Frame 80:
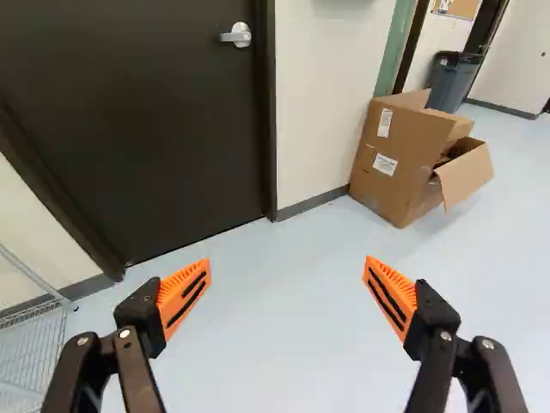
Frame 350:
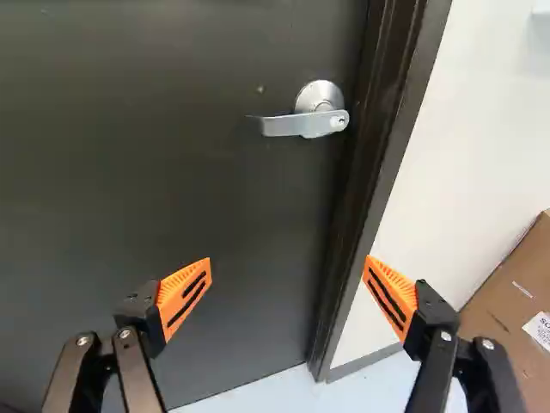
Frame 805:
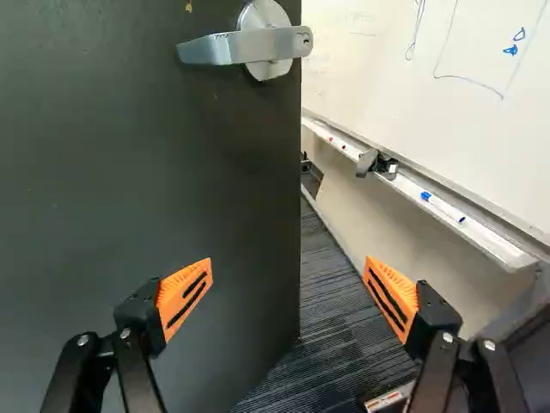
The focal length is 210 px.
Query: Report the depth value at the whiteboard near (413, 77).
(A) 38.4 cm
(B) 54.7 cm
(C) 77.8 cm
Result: B
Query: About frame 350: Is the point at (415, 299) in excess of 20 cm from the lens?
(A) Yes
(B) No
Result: B
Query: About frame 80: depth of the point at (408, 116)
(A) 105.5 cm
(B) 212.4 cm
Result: A
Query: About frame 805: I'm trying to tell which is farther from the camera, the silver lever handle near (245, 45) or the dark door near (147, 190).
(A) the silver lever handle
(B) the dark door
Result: B
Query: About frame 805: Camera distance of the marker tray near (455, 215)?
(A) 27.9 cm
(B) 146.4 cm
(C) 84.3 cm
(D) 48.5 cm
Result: D
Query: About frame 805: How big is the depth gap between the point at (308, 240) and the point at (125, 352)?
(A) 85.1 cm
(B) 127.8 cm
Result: B
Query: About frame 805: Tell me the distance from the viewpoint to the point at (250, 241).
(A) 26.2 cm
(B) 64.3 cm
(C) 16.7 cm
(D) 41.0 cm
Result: D
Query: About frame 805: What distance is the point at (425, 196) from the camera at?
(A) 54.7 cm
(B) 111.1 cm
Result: A
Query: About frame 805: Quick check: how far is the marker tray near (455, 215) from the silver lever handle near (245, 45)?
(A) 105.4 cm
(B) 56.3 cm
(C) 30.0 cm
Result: B
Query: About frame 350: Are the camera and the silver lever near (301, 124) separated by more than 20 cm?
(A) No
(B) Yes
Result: B
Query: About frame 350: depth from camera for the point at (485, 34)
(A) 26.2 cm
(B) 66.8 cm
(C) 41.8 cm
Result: A
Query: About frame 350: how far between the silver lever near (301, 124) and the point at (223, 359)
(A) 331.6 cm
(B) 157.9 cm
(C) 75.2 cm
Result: C
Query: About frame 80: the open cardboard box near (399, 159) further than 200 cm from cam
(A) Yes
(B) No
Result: B
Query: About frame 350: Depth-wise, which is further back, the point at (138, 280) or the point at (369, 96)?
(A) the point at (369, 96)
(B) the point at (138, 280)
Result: B
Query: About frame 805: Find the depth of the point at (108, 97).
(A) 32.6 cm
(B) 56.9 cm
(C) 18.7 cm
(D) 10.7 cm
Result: C
